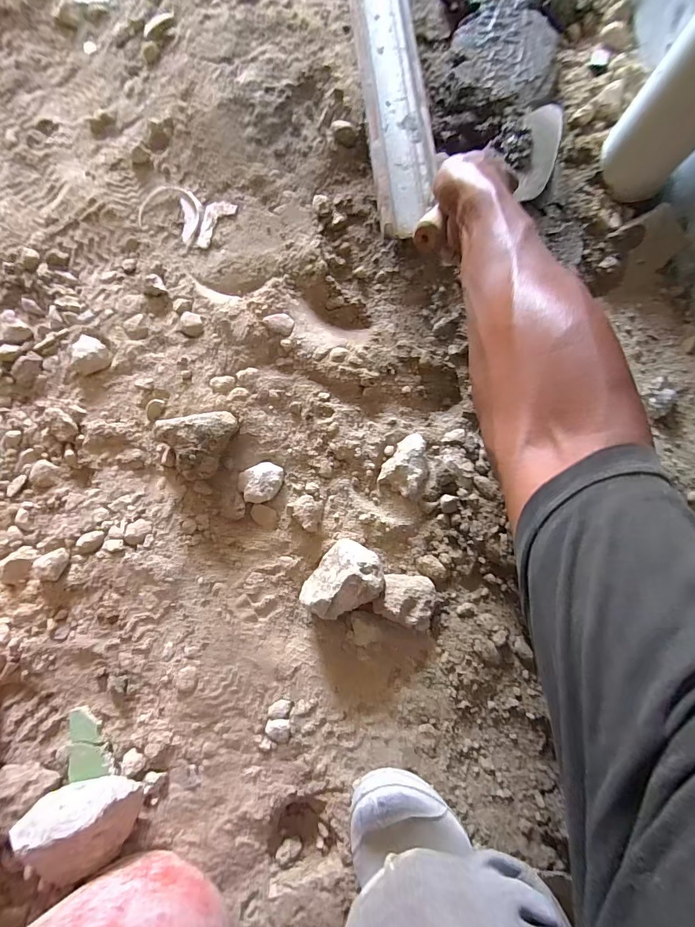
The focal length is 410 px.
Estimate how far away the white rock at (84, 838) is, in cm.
43.4
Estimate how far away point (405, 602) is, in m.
0.46
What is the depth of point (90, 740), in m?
0.47
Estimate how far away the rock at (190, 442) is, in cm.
49.6
